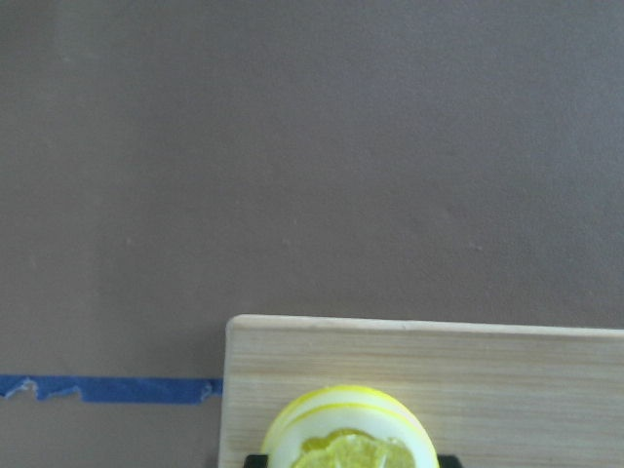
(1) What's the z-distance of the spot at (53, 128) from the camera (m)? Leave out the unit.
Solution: 0.200
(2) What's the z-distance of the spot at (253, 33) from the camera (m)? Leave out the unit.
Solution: 0.198
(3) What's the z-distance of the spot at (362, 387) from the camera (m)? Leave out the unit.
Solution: 0.154
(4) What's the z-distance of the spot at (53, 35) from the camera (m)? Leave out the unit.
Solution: 0.205
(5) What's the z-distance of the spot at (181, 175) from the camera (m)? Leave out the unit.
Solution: 0.193
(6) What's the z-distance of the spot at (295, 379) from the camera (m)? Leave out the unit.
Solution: 0.163
